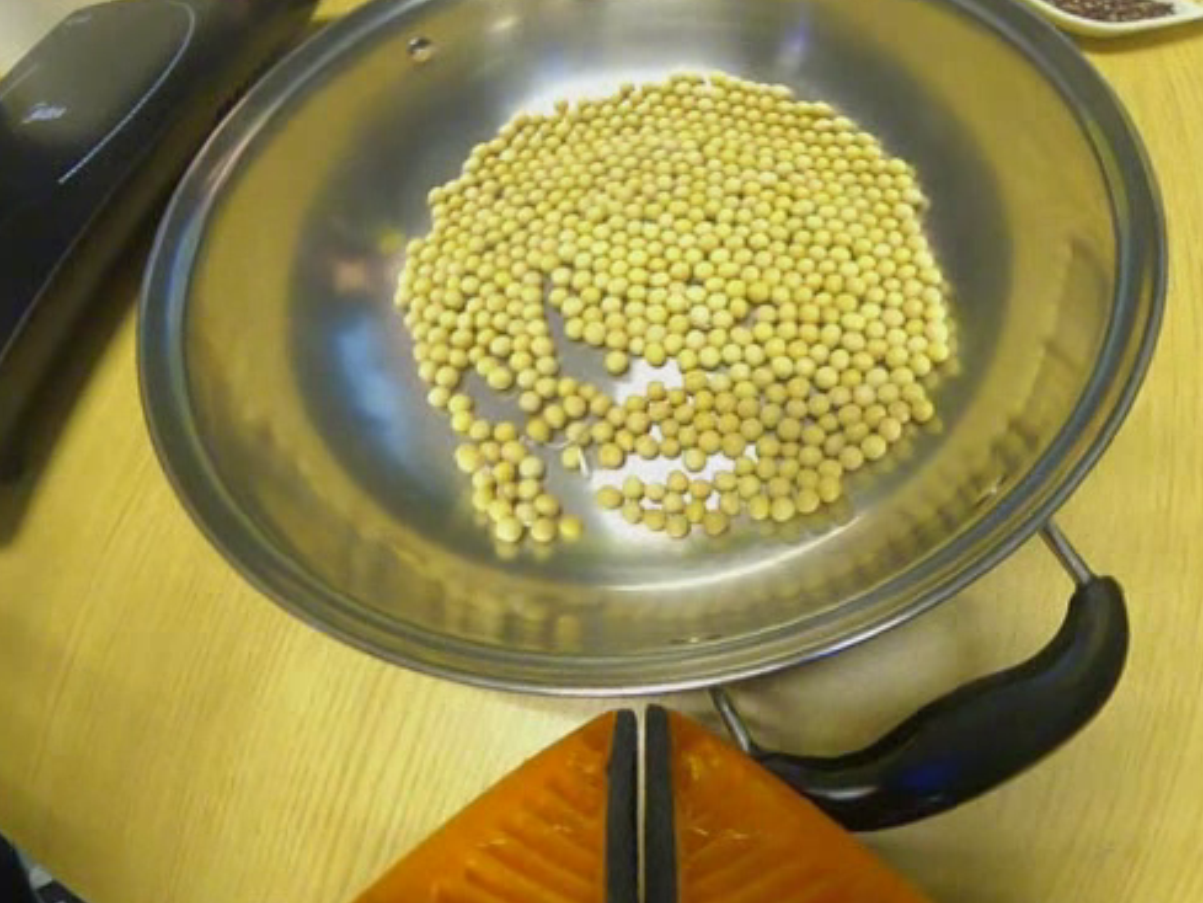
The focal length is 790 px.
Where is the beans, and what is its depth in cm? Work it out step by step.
Pixel: (680, 291)
Endpoints: (421, 378), (931, 245)
Size in pixels = √((931 − 421)² + (378 − 245)²) = 527 px
True size ≈ 15.8 cm
Distance = focal length × true size / size in pixels = 790 × 15.8 / 527 = 23.7 cm
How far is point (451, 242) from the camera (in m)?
0.25
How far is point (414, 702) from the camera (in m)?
0.20
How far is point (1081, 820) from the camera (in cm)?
15.3
